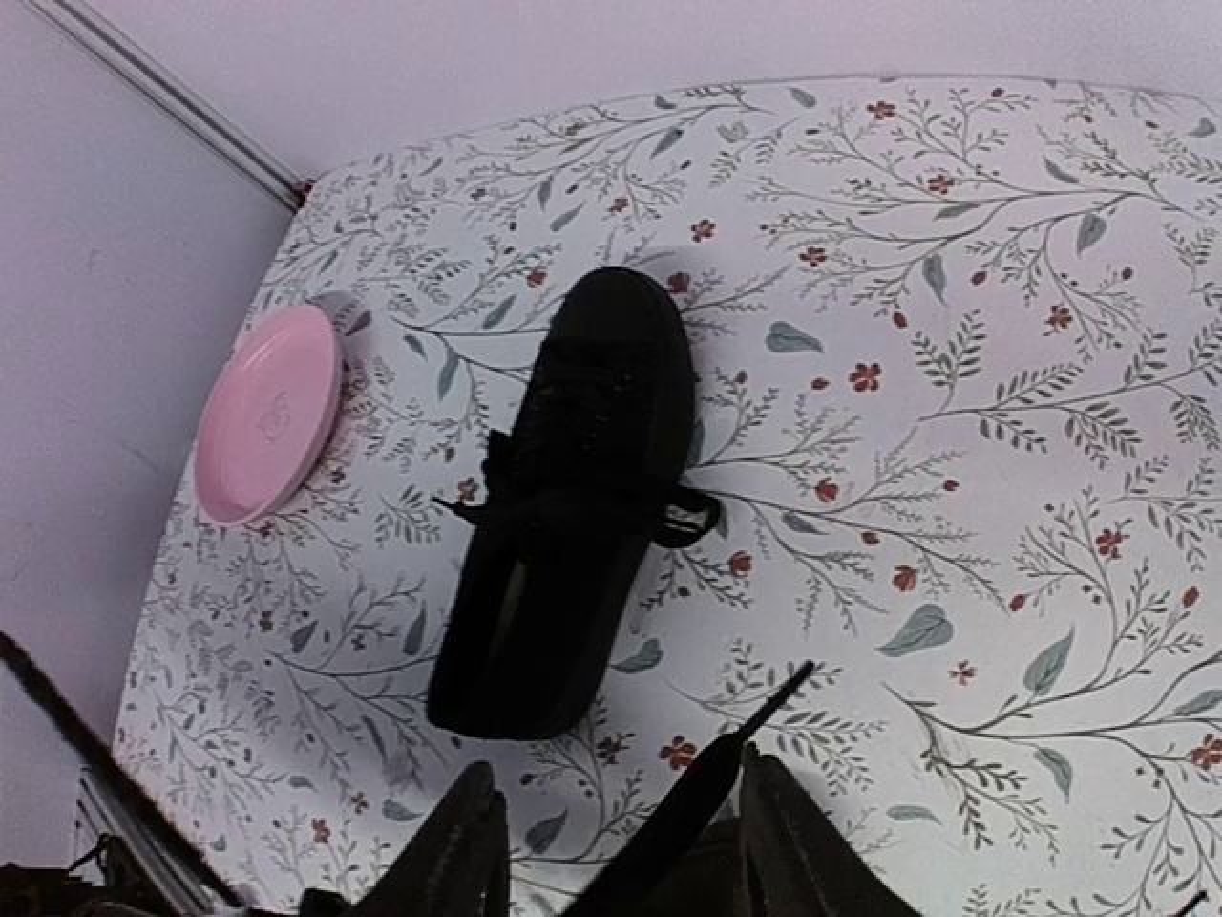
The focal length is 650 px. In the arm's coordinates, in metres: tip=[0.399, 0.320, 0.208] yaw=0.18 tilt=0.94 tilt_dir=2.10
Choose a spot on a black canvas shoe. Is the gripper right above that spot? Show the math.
Black canvas shoe: at (583, 491)
Going straight down, the gripper lands at: (817, 738)
Offset right in the picture ≈ -0.080 m
Offset up in the picture ≈ 0.110 m
Picture right, in the arm's axes = (cos(yaw), sin(yaw)) = (cos(0.18), sin(0.18)) = (0.984, 0.179)
Picture up, in the arm's axes = (-sin(yaw), cos(yaw)) = (-0.179, 0.984)
Move = offset right · picture right + offset up · picture up = -0.080 · (0.984, 0.179) + 0.110 · (-0.179, 0.984) = (-0.098, 0.094) m
Target = tip + move = (0.399, 0.320) + (-0.098, 0.094) = (0.301, 0.414) m
Distance to move = √((-0.098)² + 0.094²) = 0.136 m
Lined up (within 0.02 m)? 0.136 ≥ 0.02, so no
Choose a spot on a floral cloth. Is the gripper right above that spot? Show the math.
Floral cloth: at (944, 285)
Going straight down, the gripper lands at: (817, 738)
Offset right in the picture ≈ 0.098 m
Offset up in the picture ≈ 0.208 m
Picture right, in the arm's axes = (cos(yaw), sin(yaw)) = (cos(0.18), sin(0.18)) = (0.984, 0.179)
Picture up, in the arm's axes = (-sin(yaw), cos(yaw)) = (-0.179, 0.984)
Move = offset right · picture right + offset up · picture up = 0.098 · (0.984, 0.179) + 0.208 · (-0.179, 0.984) = (0.059, 0.222) m
Target = tip + move = (0.399, 0.320) + (0.059, 0.222) = (0.458, 0.542) m
Distance to move = √(0.059² + 0.222²) = 0.230 m
Lined up (within 0.02 m)? 0.230 ≥ 0.02, so no
